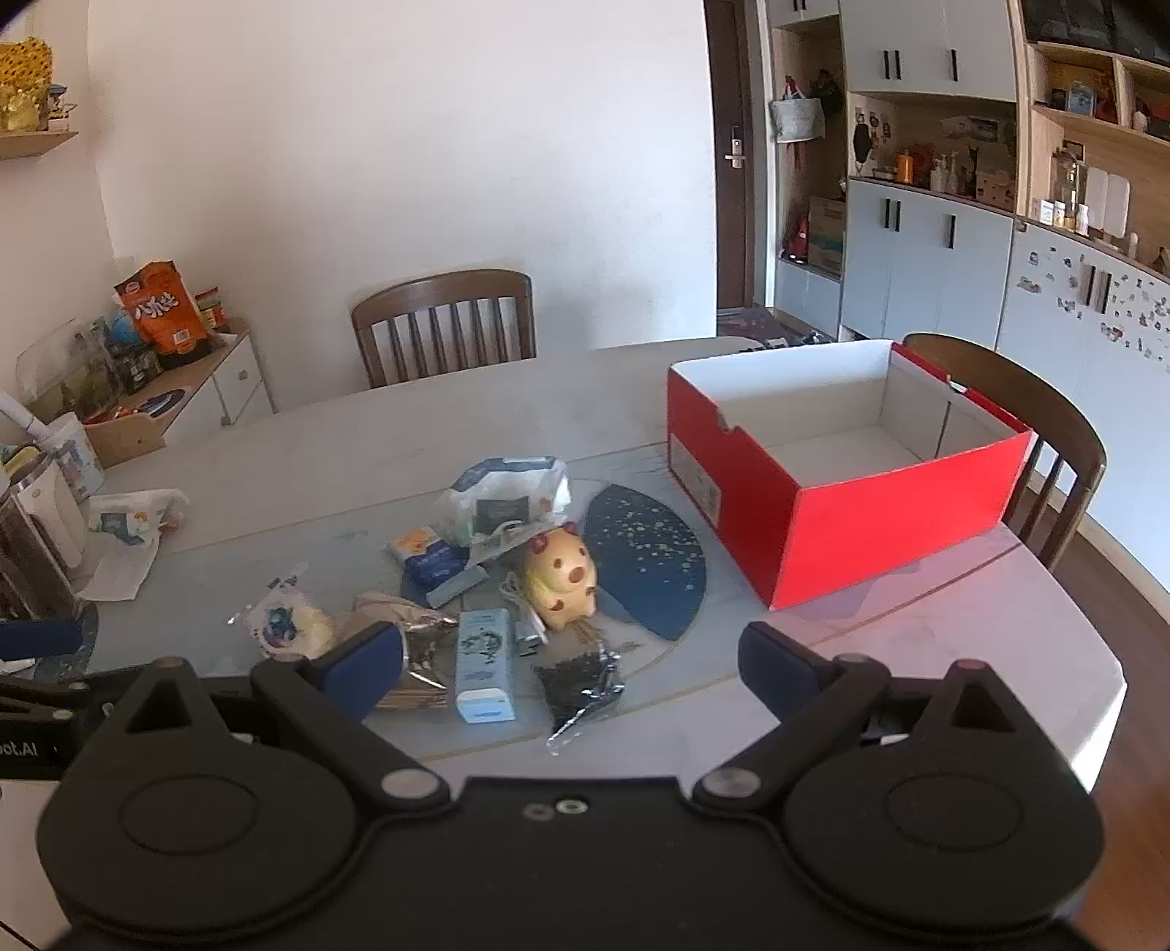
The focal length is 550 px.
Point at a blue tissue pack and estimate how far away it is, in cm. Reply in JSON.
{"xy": [433, 564], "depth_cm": 42.9}
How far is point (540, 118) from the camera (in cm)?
111.0
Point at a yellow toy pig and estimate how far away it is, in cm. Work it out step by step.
Location: (561, 579)
Edges: (523, 594), (594, 564)
Span in the image = sqrt((594 - 523)^2 + (594 - 564)^2) = 77 px
Actual span: about 5.3 cm
Depth = focal length * actual span / span in the image = 550 * 5.3 / 77 = 37.9 cm
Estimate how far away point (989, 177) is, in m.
1.46
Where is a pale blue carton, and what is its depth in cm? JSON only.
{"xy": [484, 664], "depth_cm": 32.0}
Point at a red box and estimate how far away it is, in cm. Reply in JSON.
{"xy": [841, 527], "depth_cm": 33.7}
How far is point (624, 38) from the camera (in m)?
1.01
